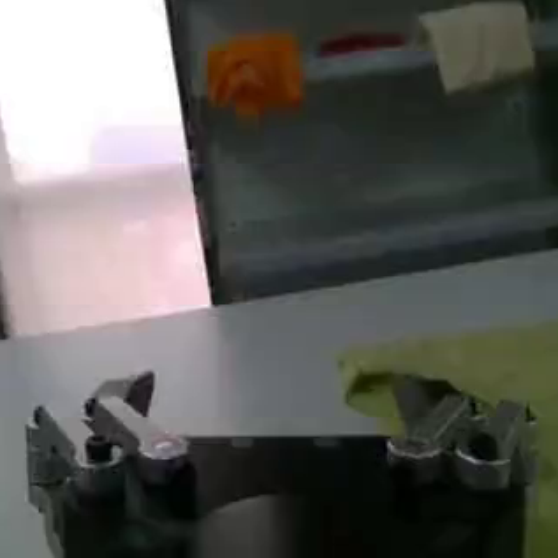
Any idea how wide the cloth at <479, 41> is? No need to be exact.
Maybe 19 cm.
